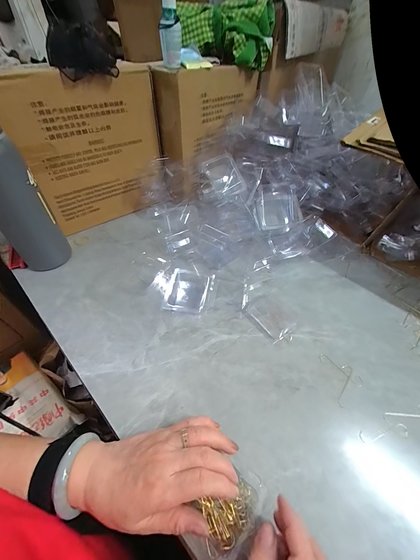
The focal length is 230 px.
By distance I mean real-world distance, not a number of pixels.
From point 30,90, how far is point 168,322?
1.373 ft

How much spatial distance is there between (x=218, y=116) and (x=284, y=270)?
0.402 meters

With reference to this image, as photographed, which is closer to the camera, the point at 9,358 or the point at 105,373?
the point at 105,373

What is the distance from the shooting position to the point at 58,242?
0.454m

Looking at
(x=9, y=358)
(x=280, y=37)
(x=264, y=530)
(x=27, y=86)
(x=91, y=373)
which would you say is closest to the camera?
(x=264, y=530)

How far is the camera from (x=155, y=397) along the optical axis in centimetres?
29.8

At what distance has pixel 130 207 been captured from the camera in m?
0.585

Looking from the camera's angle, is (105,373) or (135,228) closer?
(105,373)

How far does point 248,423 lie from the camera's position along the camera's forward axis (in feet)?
0.931

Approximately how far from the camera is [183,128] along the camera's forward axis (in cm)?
50.6

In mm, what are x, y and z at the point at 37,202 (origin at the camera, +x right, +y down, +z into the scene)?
(-288, -130, 384)

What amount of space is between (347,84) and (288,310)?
85.1 centimetres

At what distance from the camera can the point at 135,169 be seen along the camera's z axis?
52.6 centimetres

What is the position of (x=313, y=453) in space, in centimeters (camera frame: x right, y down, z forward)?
(12.1, 20.4, 26.4)

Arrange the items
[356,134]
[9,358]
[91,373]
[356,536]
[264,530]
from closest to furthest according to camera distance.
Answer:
[264,530] → [356,536] → [91,373] → [356,134] → [9,358]

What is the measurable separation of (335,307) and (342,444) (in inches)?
8.43

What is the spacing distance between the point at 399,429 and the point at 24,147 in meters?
0.696

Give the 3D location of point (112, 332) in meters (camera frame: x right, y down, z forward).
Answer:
(-0.153, 0.083, 0.357)

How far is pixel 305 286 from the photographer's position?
1.448 ft

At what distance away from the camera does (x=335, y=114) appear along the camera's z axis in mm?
507

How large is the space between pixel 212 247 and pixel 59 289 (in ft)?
0.991

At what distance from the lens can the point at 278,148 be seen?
1.950 feet
